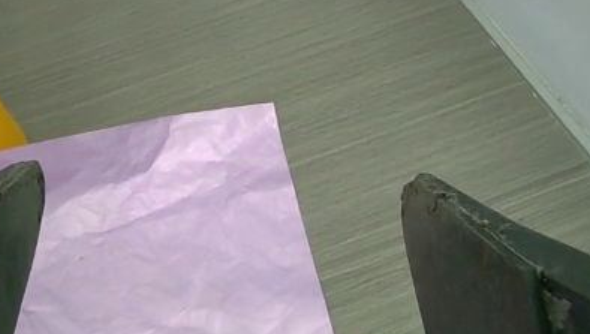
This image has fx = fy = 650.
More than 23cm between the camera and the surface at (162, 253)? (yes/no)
Yes

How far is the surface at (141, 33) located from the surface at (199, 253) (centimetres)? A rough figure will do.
23cm

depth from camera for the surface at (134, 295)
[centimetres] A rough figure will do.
44cm

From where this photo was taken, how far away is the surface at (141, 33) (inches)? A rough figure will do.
22in

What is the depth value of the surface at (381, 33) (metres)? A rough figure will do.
0.56m

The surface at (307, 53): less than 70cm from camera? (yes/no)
Yes

